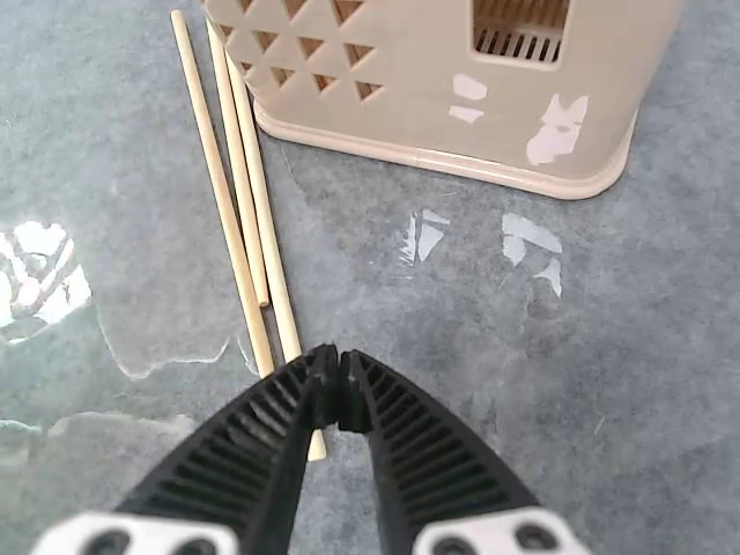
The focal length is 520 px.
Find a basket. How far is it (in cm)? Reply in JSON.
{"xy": [515, 93], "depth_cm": 15.0}
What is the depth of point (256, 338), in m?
0.18
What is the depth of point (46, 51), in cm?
26.3
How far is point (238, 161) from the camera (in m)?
0.21
